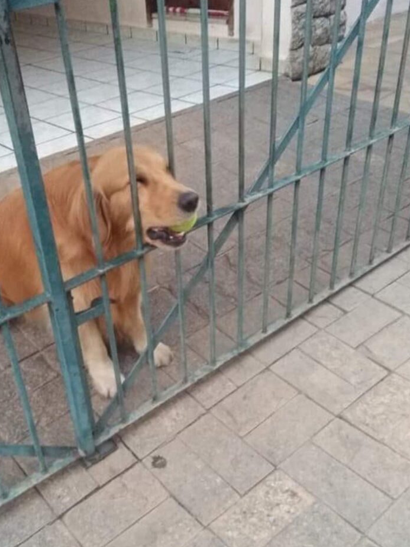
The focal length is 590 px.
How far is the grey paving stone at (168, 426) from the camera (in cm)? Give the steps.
Edges: (126, 447), (199, 404)
True size ≈ 32.9 cm
Apparent size = √((199 − 126)² + (447 − 404)²) = 85 px
Distance from the camera = focal length × true size ÷ apparent size = 590 × 32.9 ÷ 85 = 228.4 cm
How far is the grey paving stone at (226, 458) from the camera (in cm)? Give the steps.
Edges: (192, 424), (259, 481)
True size ≈ 32.2 cm
Apparent size = √((259 − 192)² + (481 − 424)²) = 88 px
Distance from the camera = focal length × true size ÷ apparent size = 590 × 32.2 ÷ 88 = 215.9 cm
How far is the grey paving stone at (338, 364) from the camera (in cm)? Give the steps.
Edges: (310, 339), (376, 383)
True size ≈ 33.7 cm
Apparent size = √((376 − 310)² + (383 − 339)²) = 79 px
Distance from the camera = focal length × true size ÷ apparent size = 590 × 33.7 ÷ 79 = 251.7 cm
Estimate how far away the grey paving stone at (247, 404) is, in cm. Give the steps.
Edges: (225, 424), (282, 380)
True size ≈ 28.5 cm
Apparent size = √((282 − 225)² + (424 − 380)²) = 72 px
Distance from the camera = focal length × true size ÷ apparent size = 590 × 28.5 ÷ 72 = 233.5 cm
